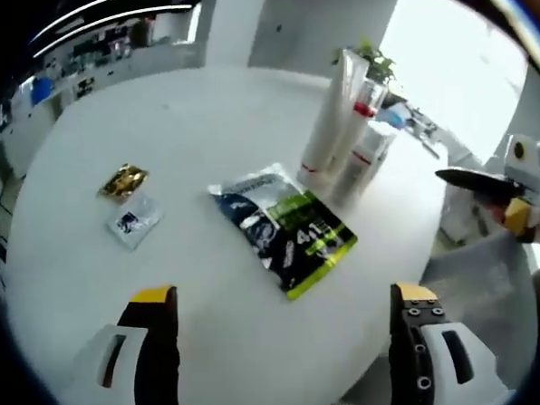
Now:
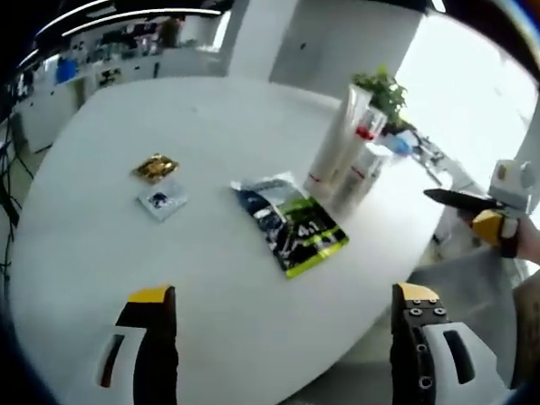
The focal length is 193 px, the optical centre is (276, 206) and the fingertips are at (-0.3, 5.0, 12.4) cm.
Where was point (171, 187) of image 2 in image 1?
[140, 205]
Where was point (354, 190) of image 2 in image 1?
[358, 179]
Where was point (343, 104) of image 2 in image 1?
[336, 79]
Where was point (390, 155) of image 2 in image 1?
[395, 134]
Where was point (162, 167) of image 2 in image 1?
[130, 179]
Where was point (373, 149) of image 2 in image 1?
[377, 128]
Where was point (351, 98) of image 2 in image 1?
[347, 69]
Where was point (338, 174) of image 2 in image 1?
[336, 161]
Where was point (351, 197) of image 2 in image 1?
[354, 188]
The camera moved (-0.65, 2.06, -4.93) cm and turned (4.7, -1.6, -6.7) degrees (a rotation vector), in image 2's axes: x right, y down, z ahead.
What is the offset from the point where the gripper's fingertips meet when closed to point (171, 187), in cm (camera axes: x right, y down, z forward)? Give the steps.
In image 1: (140, 205)
Lens distortion: too large to triangulate
Depth ~ 24.3 cm
Right of the camera ~ -15.0 cm
Down from the camera ~ -2.6 cm
Offset = (right, down, depth) - fingertips = (-15.0, -2.6, 24.3) - (-0.3, 5.0, 12.4) = (-14.7, -7.6, 11.9) cm
Between the fingers? no
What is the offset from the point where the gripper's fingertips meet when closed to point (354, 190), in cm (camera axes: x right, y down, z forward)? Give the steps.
In image 1: (358, 179)
Lens distortion: small
With the camera's turn undone = (358, 179) rotated by (-4.7, 1.6, 6.7) degrees = (366, 205)
Disparity in y = 205 - 190 = 15 px
Pixels from centre = 205 - 206 = -1 px
Depth = (focal length * move down - pixels from centre * move ahead) / disparity = (193 * 2.06 - (-1) * (-4.93)) / 15 = (397.58 - 4.93) / 15 = 392.65 / 15 = 26.2 cm
Right of the camera ~ 11.2 cm
Down from the camera ~ -2.2 cm
Offset = (right, down, depth) - fingertips = (11.2, -2.2, 26.2) - (-0.3, 5.0, 12.4) = (11.5, -7.2, 13.8) cm
Between the fingers? no
